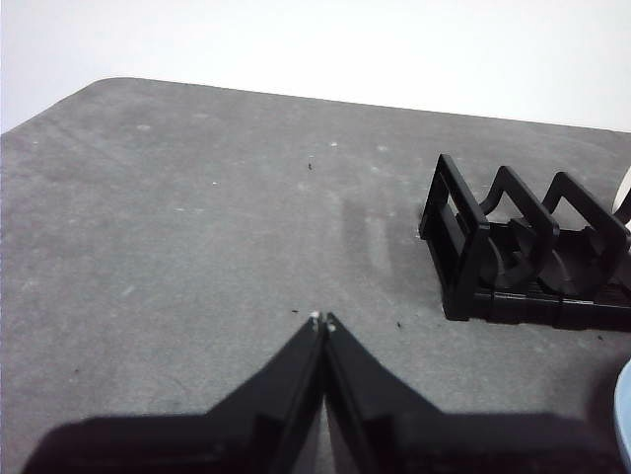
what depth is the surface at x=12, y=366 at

24.8 centimeters

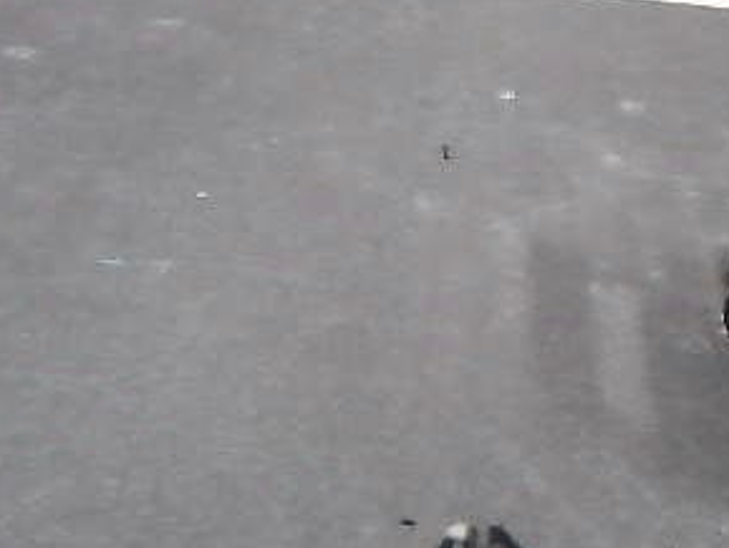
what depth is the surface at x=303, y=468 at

32.7 centimeters

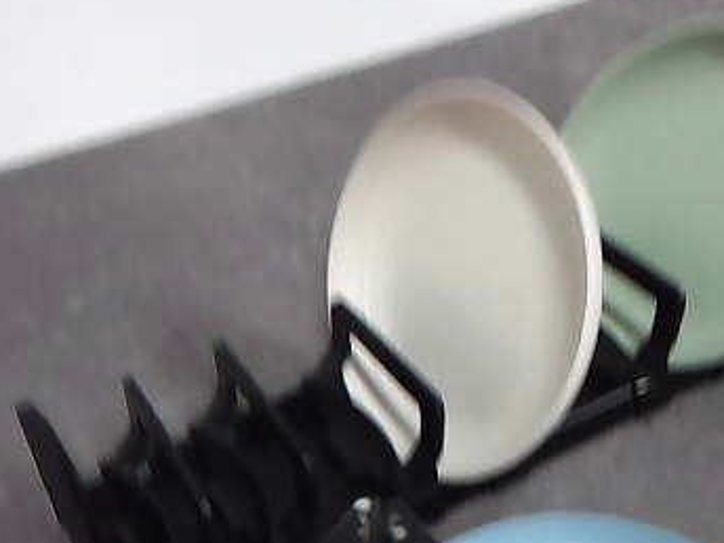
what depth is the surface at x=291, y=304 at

65.1 centimeters

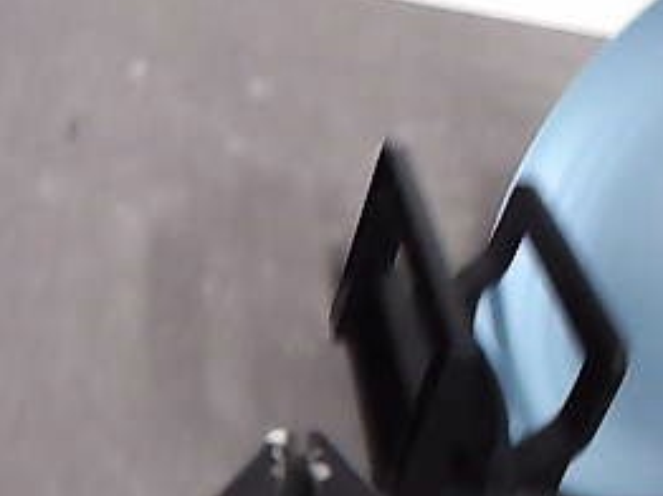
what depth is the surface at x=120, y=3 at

67.4 centimeters

